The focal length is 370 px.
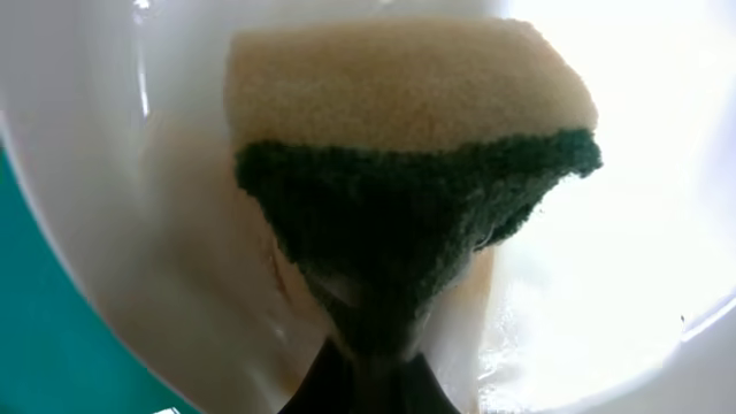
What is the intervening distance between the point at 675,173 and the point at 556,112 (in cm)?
3.3

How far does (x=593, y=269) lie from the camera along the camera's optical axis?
0.09 m

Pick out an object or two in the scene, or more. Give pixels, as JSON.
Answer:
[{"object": "yellow-and-green sponge", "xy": [415, 150]}]

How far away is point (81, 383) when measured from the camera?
0.338 ft

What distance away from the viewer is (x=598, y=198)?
0.276ft

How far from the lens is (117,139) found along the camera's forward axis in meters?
0.08

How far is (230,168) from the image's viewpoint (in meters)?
0.08

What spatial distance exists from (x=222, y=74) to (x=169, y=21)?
0.043 ft

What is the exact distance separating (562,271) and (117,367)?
120 millimetres

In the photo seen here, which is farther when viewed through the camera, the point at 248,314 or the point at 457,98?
the point at 248,314

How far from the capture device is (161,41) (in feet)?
0.24

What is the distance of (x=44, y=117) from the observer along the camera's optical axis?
7.3 centimetres

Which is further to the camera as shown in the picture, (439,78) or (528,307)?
(528,307)

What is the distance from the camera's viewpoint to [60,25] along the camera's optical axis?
70mm

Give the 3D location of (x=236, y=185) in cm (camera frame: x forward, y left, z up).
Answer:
(8.5, 3.0, 0.5)

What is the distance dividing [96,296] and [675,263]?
141mm

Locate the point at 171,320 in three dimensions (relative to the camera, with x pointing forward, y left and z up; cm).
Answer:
(9.6, 5.1, -2.9)
